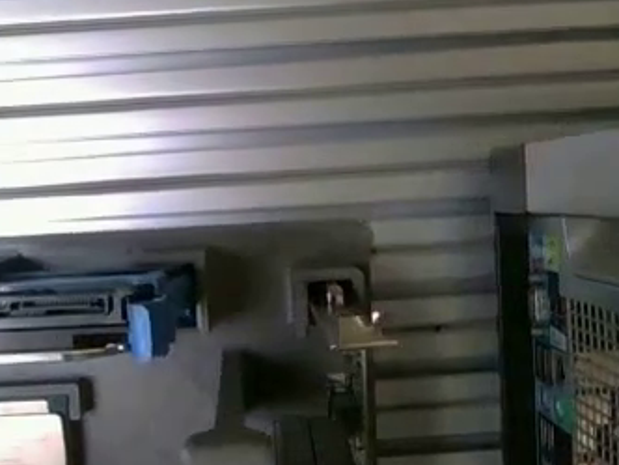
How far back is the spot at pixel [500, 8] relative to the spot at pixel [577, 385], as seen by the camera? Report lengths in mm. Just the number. 54
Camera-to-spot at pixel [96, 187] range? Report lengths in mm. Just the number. 356
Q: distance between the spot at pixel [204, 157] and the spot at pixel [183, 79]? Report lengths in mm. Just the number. 40
